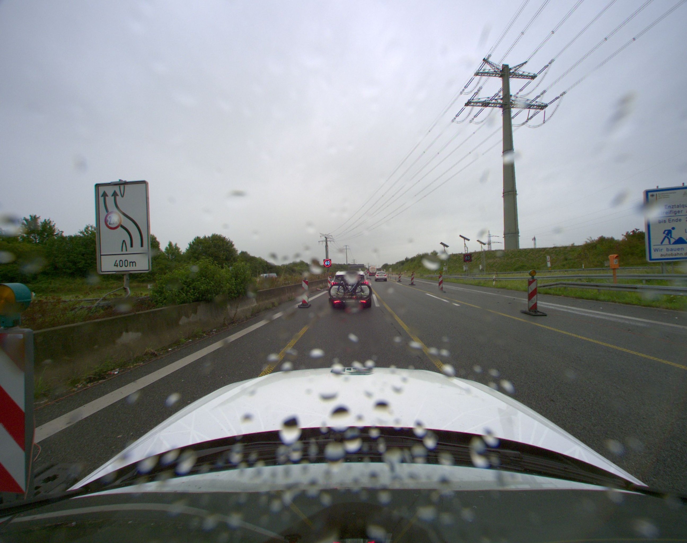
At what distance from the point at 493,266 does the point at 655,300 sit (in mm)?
54450

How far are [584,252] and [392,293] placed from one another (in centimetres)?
5161

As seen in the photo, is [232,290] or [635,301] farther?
[635,301]

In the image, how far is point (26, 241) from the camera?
42.2 m

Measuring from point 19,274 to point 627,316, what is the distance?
6320cm

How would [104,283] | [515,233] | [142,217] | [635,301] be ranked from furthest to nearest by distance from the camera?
[515,233] > [104,283] > [635,301] > [142,217]

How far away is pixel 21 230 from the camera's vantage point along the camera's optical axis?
42.0 meters

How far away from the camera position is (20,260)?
38.2 metres

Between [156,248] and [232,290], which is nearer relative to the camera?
[156,248]

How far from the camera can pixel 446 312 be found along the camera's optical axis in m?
9.18

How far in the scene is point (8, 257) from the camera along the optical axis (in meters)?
37.6

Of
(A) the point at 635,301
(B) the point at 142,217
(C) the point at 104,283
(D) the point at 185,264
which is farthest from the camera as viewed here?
(C) the point at 104,283

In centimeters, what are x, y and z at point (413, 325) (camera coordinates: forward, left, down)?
(707, -179, 152)

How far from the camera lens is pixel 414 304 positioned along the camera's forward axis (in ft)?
37.5

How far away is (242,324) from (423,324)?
5245 millimetres

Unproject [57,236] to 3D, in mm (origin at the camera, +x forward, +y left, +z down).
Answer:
(48158, 54570, -6185)

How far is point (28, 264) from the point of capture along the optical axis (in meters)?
39.7

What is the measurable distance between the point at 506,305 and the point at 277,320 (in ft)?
30.3

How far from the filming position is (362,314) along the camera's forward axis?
9.05 meters

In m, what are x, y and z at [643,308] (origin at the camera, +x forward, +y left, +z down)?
(9.30, -10.70, 1.38)

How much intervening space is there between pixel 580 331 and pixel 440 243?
1673 inches

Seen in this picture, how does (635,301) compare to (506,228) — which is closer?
(635,301)

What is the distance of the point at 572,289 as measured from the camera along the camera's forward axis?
14600 mm
